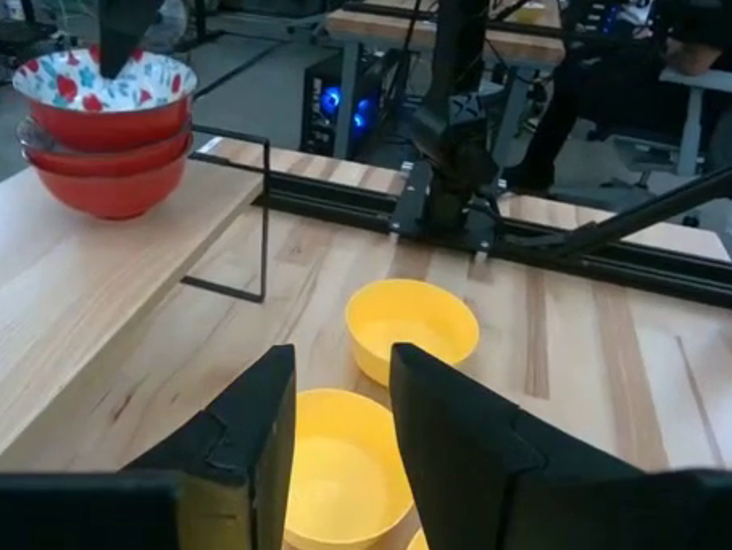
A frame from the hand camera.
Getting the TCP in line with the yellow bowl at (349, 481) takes 2.5 cm right and 21.7 cm down.
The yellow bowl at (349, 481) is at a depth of 38.6 cm.
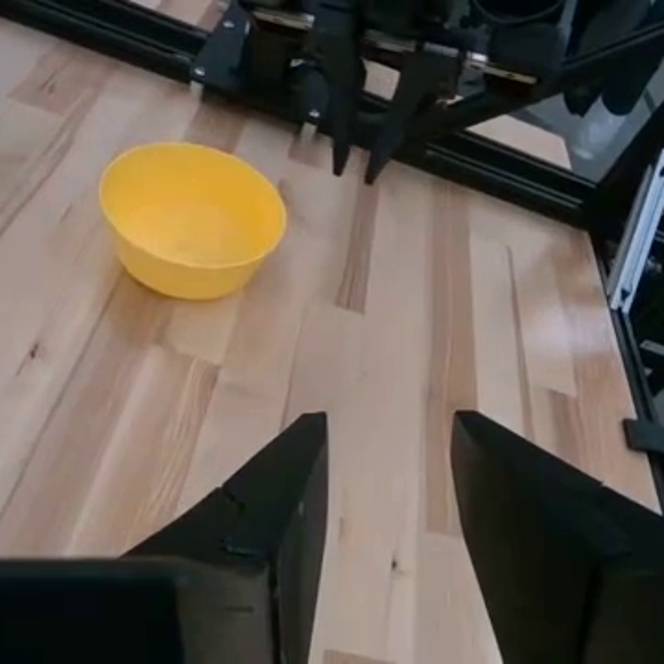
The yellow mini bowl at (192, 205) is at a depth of 43.5 cm.
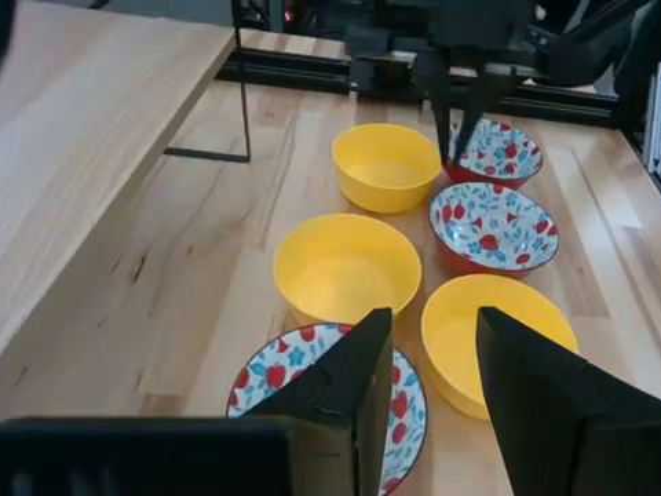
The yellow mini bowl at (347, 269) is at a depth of 41.5 cm.
